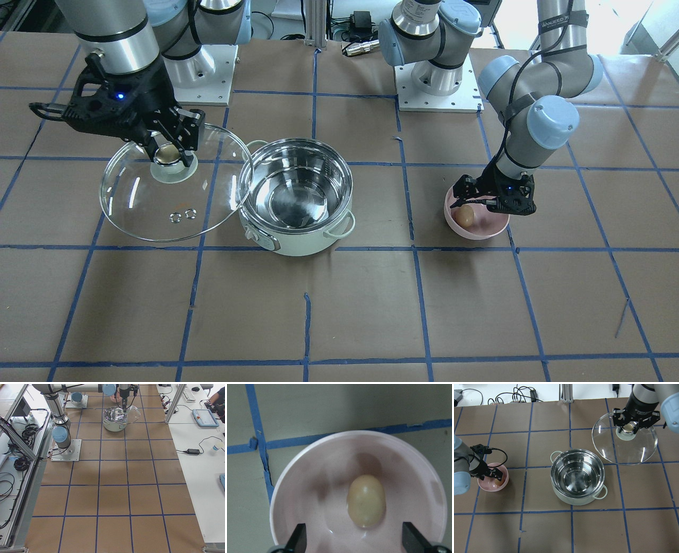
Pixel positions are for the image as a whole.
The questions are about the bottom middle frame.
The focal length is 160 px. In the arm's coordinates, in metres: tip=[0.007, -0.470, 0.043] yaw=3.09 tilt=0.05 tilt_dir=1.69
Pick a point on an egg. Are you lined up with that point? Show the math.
Egg: pixel (366, 501)
Where the gripper would land: (351, 520)
Gap right in the picture ≈ 0.015 m
Gap up in the picture ≈ 0.023 m
Picture right, in the arm's axes = (cos(yaw), sin(yaw)) = (cos(3.09), sin(3.09)) = (-0.999, 0.052)
Picture up, in the arm's axes = (-sin(yaw), cos(yaw)) = (-0.052, -0.999)
Move = gap right × picture right + gap up × picture up = 0.015 × (-0.999, 0.052) + 0.023 × (-0.052, -0.999) = (-0.016, -0.022) m
Target = tip + move = (0.007, -0.470) + (-0.016, -0.022) = (-0.009, -0.492) m
Length of the move = √((-0.016)² + (-0.022)²) = 0.027 m
Lined up (within 0.02 m)? 0.027 ≥ 0.02, so no
